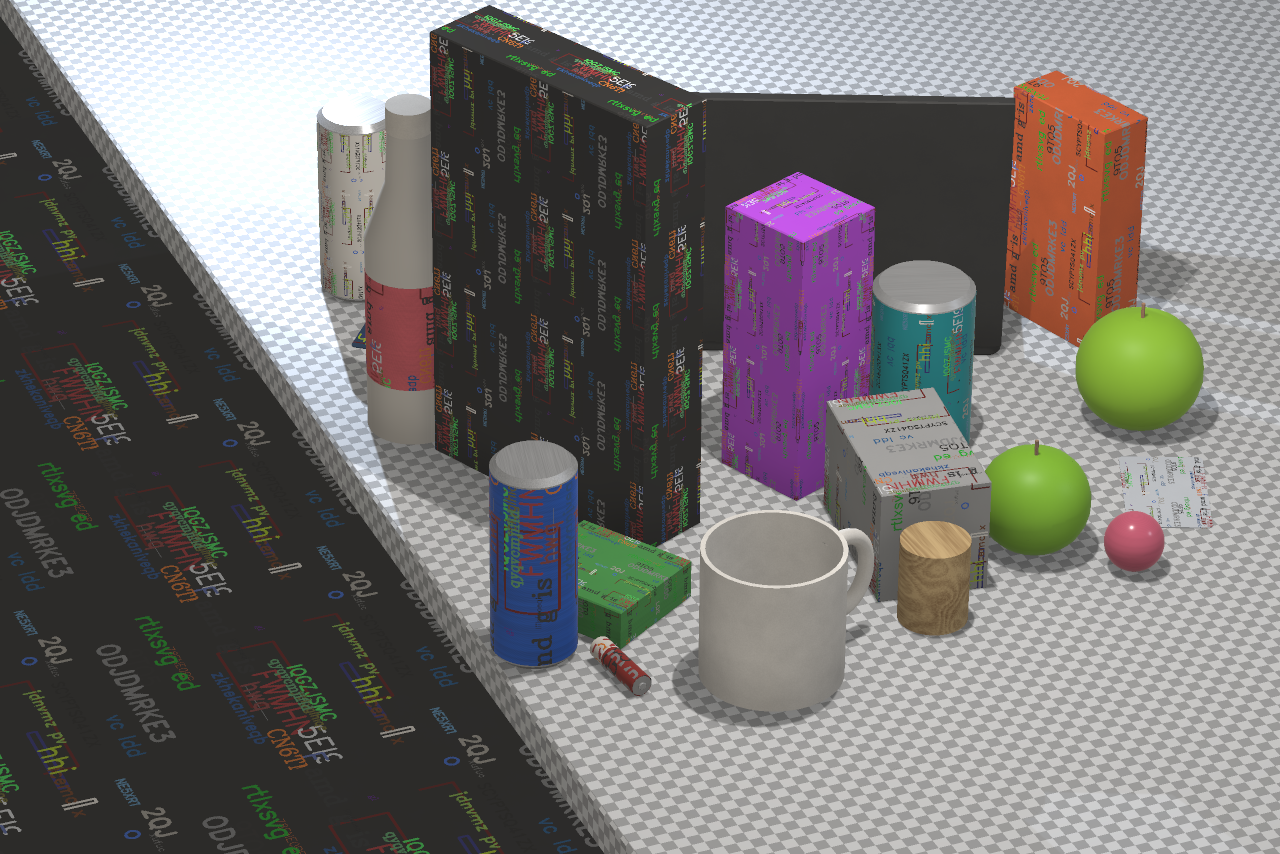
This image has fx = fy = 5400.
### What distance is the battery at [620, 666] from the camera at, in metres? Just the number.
3.2

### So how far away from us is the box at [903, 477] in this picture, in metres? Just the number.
3.3

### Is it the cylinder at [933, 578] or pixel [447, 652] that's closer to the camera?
cylinder at [933, 578]

